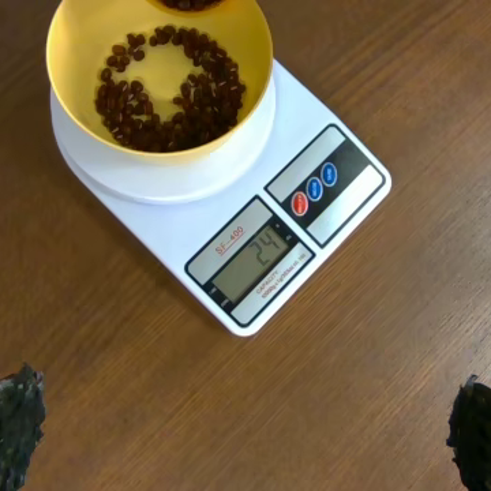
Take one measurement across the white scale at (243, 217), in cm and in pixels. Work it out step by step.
Actual span ≈ 15.1 cm
Edge pixels: (134, 233), (291, 76)
Apparent span = √((291 - 134)² + (233 - 76)²) = 222 px
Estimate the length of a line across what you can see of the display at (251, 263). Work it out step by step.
Actual span ≈ 5.2 cm
Edge pixels: (222, 293), (279, 236)
Apparent span = √((279 - 222)² + (293 - 236)²) = 81 px
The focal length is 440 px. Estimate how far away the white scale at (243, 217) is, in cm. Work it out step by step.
Depth = focal length · actual span / apparent span = 440 · 15.1 / 222 = 29.9 cm
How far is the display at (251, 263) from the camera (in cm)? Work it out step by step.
Depth = focal length · actual span / apparent span = 440 · 5.2 / 81 = 28.2 cm
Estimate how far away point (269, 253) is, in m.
0.288
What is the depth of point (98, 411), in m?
0.281
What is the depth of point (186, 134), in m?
0.268
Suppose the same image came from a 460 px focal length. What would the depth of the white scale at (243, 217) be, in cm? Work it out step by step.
Depth = focal length · actual span / apparent span = 460 · 15.1 / 222 = 31.3 cm
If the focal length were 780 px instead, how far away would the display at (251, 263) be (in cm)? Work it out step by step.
Depth = focal length · actual span / apparent span = 780 · 5.2 / 81 = 50.1 cm
